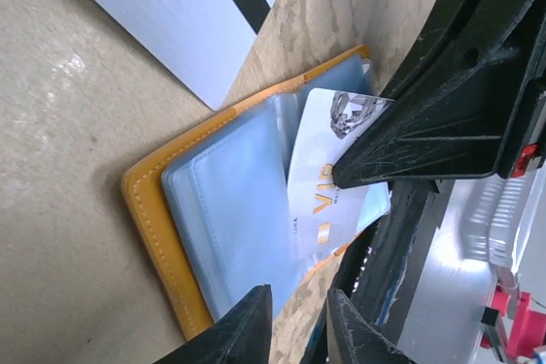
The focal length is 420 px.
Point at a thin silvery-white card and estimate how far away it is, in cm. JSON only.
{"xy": [340, 114], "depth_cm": 18.4}
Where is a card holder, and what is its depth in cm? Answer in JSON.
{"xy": [143, 189], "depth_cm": 12.9}
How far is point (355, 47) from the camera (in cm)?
22.6
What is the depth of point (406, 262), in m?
0.346
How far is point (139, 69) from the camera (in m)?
0.129
